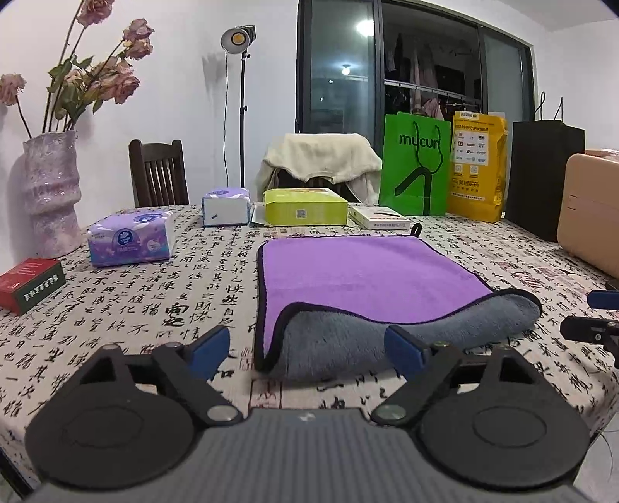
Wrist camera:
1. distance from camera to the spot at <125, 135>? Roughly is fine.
~77 centimeters
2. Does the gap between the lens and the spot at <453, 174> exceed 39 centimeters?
yes
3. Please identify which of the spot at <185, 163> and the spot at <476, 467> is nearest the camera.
the spot at <476, 467>
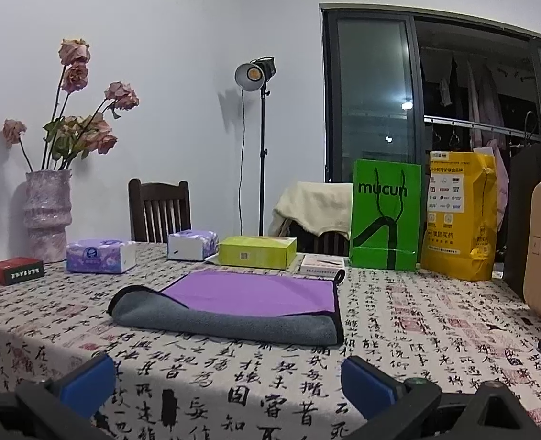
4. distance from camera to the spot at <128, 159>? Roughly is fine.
~127 centimeters
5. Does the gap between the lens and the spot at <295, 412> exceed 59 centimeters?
no
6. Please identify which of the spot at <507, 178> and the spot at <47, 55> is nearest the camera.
the spot at <47, 55>
